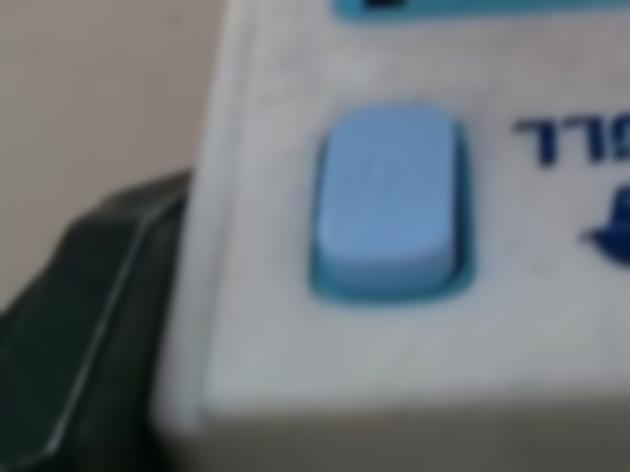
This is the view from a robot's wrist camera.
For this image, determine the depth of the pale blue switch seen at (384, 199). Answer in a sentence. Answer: The scene depth at the pale blue switch seen at (384, 199) is 7.3 centimeters.
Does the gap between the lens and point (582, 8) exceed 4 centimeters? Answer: yep
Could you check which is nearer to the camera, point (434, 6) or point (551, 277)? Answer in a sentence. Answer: Of point (434, 6) and point (551, 277), the shallower in depth is point (551, 277).
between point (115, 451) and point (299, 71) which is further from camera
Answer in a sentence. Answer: Looking at point (115, 451) and point (299, 71), the one further back is point (299, 71).
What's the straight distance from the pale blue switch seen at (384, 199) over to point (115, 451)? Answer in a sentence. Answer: The estimated distance from point (115, 451) to the pale blue switch seen at (384, 199) is 2.6 centimeters.
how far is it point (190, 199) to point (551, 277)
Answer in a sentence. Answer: The distance separating point (190, 199) and point (551, 277) is roughly 3.1 centimeters.
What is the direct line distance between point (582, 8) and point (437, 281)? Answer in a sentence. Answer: The segment joining point (582, 8) and point (437, 281) has a length of 3.5 centimeters.
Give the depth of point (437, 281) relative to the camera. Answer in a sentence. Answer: The camera sees point (437, 281) at a depth of 7.1 centimeters.
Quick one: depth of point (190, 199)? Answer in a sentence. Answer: The camera is separated from point (190, 199) by 8.2 centimeters.
